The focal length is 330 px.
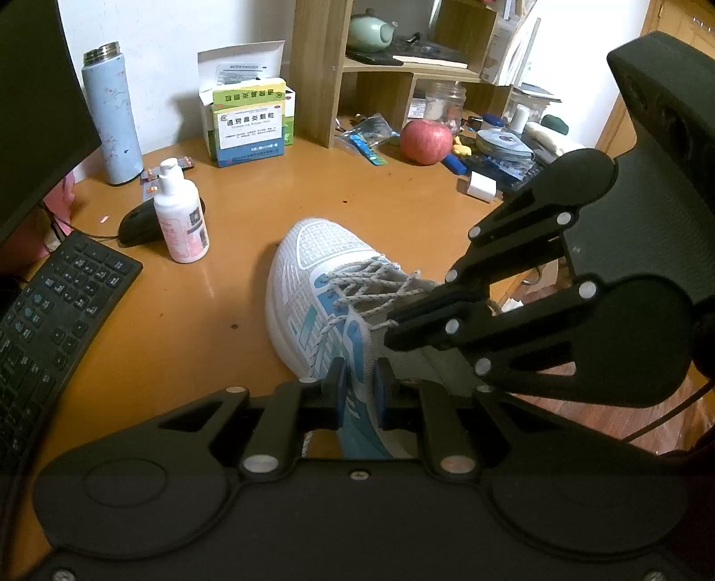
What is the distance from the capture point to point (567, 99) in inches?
45.39

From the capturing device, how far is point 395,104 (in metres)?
0.532

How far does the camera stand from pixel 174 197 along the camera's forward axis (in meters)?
0.259

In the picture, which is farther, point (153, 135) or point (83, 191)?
point (153, 135)

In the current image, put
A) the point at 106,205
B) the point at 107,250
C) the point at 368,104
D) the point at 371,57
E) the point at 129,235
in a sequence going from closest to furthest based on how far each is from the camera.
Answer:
the point at 107,250 < the point at 129,235 < the point at 106,205 < the point at 371,57 < the point at 368,104

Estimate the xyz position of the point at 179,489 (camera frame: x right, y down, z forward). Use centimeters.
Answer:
(-3.2, 3.6, 4.5)

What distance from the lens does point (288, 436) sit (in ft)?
0.232

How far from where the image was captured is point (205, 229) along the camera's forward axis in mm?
313

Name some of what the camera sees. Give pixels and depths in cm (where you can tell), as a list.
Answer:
- shoe (312, 277): 24.4 cm
- desk (214, 321): 27.9 cm
- keyboard (49, 304)

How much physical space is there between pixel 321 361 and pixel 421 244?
0.740 feet

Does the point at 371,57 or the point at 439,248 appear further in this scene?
the point at 371,57

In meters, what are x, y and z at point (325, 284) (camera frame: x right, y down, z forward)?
(-0.024, -0.003, 0.233)

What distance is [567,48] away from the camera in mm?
875

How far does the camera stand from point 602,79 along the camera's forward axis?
117.2 centimetres

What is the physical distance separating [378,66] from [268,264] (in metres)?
0.356

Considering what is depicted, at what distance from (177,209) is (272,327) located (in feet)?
0.463

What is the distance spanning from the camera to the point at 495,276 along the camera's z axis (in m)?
0.158

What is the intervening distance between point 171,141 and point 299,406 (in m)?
0.589
